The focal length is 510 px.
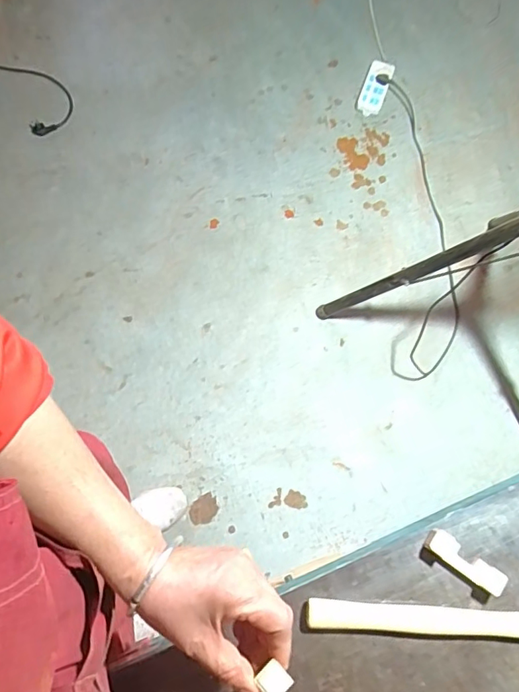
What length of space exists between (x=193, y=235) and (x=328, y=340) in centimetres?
49.2

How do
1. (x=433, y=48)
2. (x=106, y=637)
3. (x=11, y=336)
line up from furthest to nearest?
(x=433, y=48)
(x=106, y=637)
(x=11, y=336)

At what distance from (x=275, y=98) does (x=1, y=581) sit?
1648 millimetres

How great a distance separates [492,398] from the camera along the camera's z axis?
1344 mm

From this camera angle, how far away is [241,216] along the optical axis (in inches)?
58.62

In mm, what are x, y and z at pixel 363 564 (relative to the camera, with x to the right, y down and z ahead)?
(105, 222, 513)

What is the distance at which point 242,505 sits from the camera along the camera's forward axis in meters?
1.274

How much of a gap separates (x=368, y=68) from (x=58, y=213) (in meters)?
1.065

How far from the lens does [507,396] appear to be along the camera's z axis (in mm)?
1354

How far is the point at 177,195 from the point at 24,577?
1.399 m

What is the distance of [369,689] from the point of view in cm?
48.5

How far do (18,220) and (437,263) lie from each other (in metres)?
1.155

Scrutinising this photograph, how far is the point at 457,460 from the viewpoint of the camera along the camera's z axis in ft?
4.237

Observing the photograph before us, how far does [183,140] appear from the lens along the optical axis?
153.5cm

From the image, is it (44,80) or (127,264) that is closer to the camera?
(127,264)

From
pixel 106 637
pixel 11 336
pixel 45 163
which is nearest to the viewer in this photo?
pixel 11 336

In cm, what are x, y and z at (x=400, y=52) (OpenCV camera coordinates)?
(45.9, -95.4, 164.4)

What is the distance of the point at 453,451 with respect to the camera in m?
1.300

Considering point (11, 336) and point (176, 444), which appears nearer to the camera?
point (11, 336)

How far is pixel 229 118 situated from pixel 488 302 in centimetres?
94.5

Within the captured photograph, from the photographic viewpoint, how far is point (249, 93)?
1577 mm

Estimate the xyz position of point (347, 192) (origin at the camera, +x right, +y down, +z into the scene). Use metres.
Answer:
(0.264, -0.458, 1.513)

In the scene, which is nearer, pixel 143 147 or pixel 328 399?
pixel 328 399
